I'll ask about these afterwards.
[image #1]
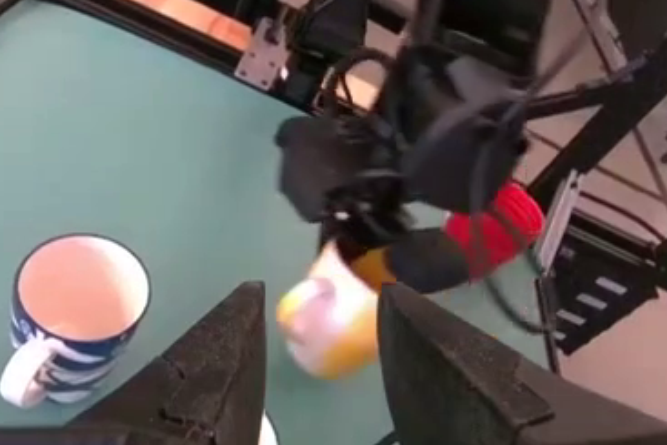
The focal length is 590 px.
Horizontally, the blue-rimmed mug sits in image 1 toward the left.
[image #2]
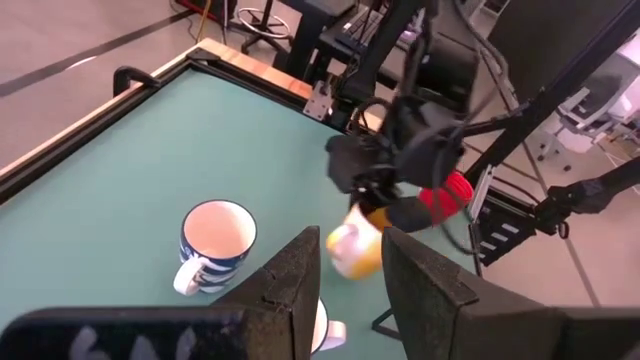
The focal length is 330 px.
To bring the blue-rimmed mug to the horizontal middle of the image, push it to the right.
